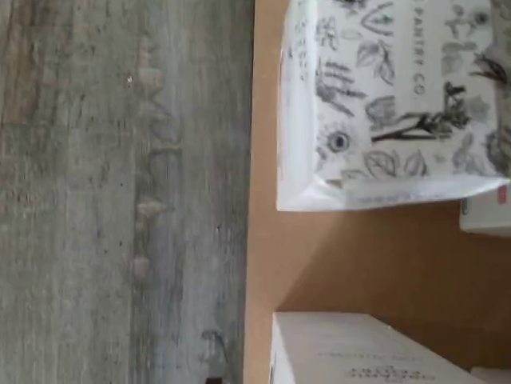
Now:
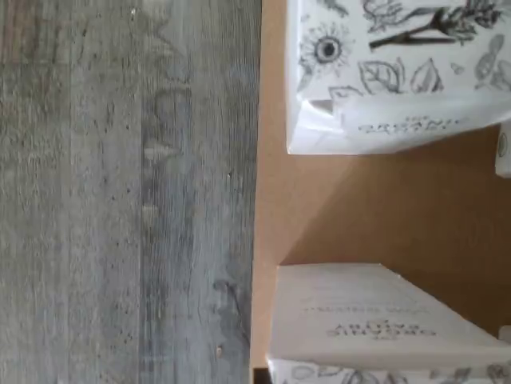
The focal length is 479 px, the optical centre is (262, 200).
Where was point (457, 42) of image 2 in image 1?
[438, 139]
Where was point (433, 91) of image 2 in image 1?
[421, 175]
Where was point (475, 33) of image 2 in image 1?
[451, 132]
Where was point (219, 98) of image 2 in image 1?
[209, 157]
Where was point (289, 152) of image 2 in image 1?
[278, 208]
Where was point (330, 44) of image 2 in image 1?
[341, 138]
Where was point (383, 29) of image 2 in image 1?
[381, 128]
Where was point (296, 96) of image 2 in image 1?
[313, 175]
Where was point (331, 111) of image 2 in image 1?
[341, 187]
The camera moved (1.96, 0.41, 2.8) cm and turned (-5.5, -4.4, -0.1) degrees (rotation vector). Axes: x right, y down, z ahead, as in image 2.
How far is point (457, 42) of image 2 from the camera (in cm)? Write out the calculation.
In image 1: (438, 139)
Lens distortion: small
With the camera's turn undone = (438, 139) rotated by (5.5, 4.4, 0.1) degrees = (485, 89)
Shift in y = 89 - 42 = 47 px
Pixels from centre = 89 - 200 = -111 px
Depth = (focal length * move down - pixels from centre * move ahead) / shift = (479 * 0.41 - (-111) * 2.8) / 47 = (196.39 - (-310.8)) / 47 = 507.19 / 47 = 10.8 cm
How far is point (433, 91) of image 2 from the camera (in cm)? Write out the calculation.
In image 1: (421, 175)
Lens distortion: small
With the camera's turn undone = (421, 175) rotated by (5.5, 4.4, 0.1) degrees = (465, 127)
Shift in y = 127 - 91 = 36 px
Pixels from centre = 127 - 200 = -73 px
Depth = (focal length * move down - pixels from centre * move ahead) / shift = (479 * 0.41 - (-73) * 2.8) / 36 = (196.39 - (-204.4)) / 36 = 400.79 / 36 = 11.1 cm
